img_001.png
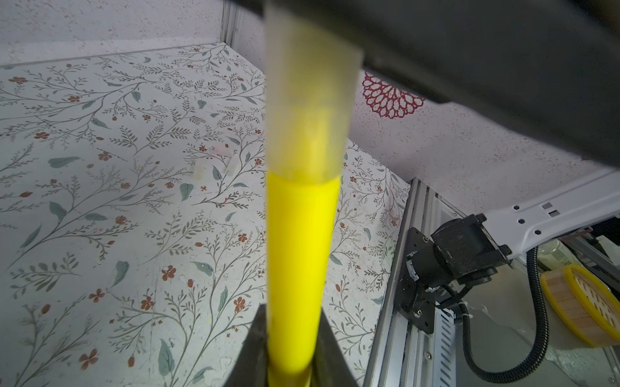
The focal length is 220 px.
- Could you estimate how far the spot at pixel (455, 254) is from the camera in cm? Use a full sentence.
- From where the picture was taken, the spot at pixel (455, 254) is about 32.8 cm away.
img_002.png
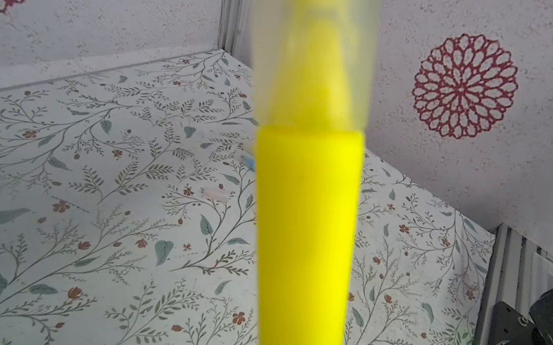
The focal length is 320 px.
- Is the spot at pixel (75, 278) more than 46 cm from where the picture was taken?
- nope
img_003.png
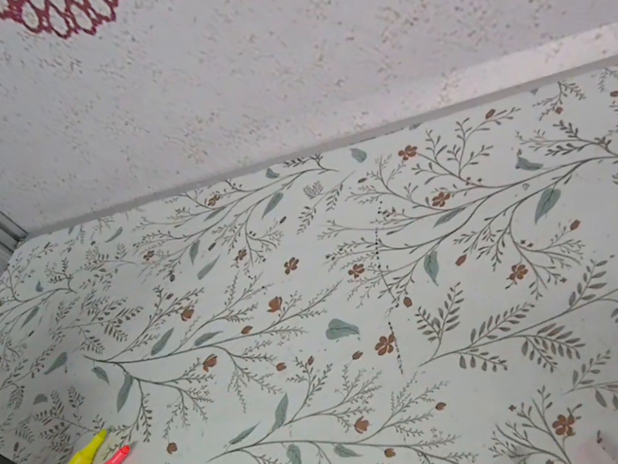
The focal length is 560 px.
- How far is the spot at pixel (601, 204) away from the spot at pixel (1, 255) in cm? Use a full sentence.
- From the spot at pixel (601, 204) to the spot at pixel (1, 255) it is 85.8 cm.
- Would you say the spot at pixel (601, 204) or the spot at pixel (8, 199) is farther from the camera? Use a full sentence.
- Of the pair the spot at pixel (601, 204) and the spot at pixel (8, 199), the one farther out is the spot at pixel (8, 199).
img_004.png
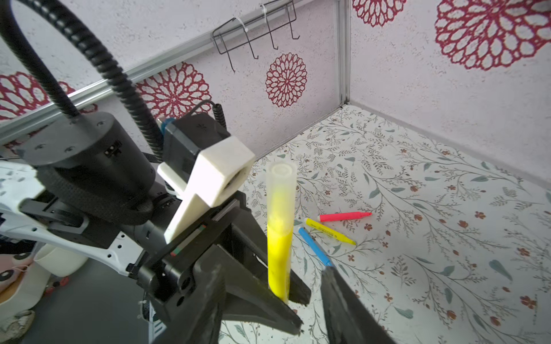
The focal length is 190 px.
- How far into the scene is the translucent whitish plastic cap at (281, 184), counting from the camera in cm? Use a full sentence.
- The translucent whitish plastic cap at (281, 184) lies at roughly 9.1 cm from the camera.
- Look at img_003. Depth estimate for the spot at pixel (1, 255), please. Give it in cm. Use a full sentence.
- From the lens, the spot at pixel (1, 255) is about 91.8 cm away.
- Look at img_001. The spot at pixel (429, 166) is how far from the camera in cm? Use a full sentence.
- The distance from the camera to the spot at pixel (429, 166) is 60.6 cm.
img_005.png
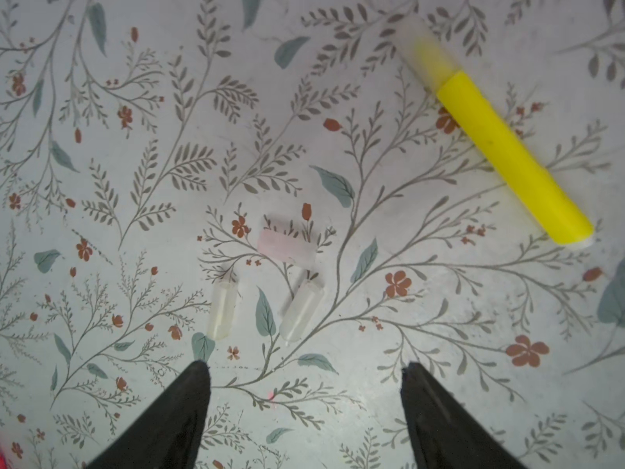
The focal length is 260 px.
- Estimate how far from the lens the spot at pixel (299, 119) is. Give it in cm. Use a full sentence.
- The estimated depth of the spot at pixel (299, 119) from the camera is 15.7 cm.
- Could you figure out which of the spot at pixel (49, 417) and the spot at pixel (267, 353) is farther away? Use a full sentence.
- Between the spot at pixel (49, 417) and the spot at pixel (267, 353), the more distant from the lens is the spot at pixel (49, 417).
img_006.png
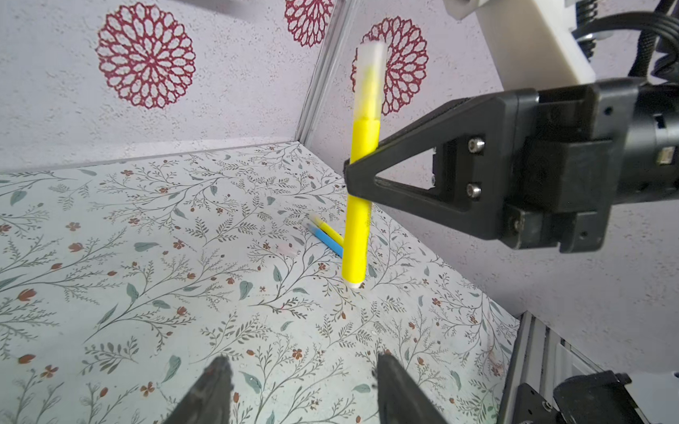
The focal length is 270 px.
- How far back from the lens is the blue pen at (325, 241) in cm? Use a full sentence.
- The distance between the lens and the blue pen at (325, 241) is 53.9 cm.
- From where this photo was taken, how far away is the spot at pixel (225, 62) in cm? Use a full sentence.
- The distance from the camera to the spot at pixel (225, 62) comes out to 57.7 cm.
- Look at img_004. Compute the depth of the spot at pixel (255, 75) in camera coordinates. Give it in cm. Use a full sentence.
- The distance from the camera to the spot at pixel (255, 75) is 62.3 cm.
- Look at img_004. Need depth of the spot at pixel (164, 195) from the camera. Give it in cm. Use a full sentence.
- The camera depth at the spot at pixel (164, 195) is 18.5 cm.
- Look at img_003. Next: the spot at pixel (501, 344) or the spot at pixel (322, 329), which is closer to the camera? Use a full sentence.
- Between the spot at pixel (501, 344) and the spot at pixel (322, 329), the one closer to the camera is the spot at pixel (501, 344).
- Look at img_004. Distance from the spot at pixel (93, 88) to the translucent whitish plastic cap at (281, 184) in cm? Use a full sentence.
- Between the translucent whitish plastic cap at (281, 184) and the spot at pixel (93, 88), the distance is 57.2 cm.
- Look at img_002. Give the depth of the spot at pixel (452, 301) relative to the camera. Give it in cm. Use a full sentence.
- The distance from the camera to the spot at pixel (452, 301) is 42.2 cm.
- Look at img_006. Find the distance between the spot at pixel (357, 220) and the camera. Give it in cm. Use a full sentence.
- The spot at pixel (357, 220) appears at a camera distance of 17.2 cm.
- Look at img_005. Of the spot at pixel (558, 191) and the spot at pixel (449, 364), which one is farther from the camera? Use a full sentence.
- Of the spot at pixel (449, 364) and the spot at pixel (558, 191), the one with the larger depth is the spot at pixel (449, 364).
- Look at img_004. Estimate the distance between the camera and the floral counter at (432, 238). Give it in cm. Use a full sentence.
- The range from the camera to the floral counter at (432, 238) is 38.6 cm.
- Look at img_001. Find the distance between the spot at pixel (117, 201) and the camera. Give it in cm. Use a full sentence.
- Along the camera's viewing axis, the spot at pixel (117, 201) is 29.8 cm out.
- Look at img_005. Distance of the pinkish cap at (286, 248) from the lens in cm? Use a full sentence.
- The camera is separated from the pinkish cap at (286, 248) by 16.4 cm.
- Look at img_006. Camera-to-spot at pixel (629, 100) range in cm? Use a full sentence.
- The image puts the spot at pixel (629, 100) at a depth of 11.4 cm.
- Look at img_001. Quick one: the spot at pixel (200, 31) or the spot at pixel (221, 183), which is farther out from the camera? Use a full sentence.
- Seen from the camera, of the spot at pixel (221, 183) and the spot at pixel (200, 31) the further one is the spot at pixel (200, 31).
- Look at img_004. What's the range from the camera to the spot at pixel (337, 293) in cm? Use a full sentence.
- The depth of the spot at pixel (337, 293) is 7.3 cm.
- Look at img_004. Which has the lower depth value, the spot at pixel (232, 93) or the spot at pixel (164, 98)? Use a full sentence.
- Looking at the spot at pixel (232, 93) and the spot at pixel (164, 98), what sits nearer the lens is the spot at pixel (164, 98).
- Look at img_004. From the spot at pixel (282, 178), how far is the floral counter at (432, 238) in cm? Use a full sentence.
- The straight-line distance between the spot at pixel (282, 178) and the floral counter at (432, 238) is 45.2 cm.
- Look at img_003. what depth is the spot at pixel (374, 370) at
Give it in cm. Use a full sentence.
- In camera coordinates, the spot at pixel (374, 370) has a depth of 39.6 cm.
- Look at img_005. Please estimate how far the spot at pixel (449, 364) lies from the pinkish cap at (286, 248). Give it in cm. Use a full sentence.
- Measured point to point, the spot at pixel (449, 364) and the pinkish cap at (286, 248) are 11.7 cm apart.
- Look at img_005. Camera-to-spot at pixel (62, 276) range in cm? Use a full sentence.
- The range from the camera to the spot at pixel (62, 276) is 21.9 cm.
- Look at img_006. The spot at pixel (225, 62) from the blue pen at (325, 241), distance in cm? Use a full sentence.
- The vector from the spot at pixel (225, 62) to the blue pen at (325, 241) has a length of 43.1 cm.
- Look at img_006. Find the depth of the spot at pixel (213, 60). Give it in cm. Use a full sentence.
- By my estimate, the spot at pixel (213, 60) is 55.6 cm from the camera.
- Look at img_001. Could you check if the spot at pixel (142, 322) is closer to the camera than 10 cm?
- nope
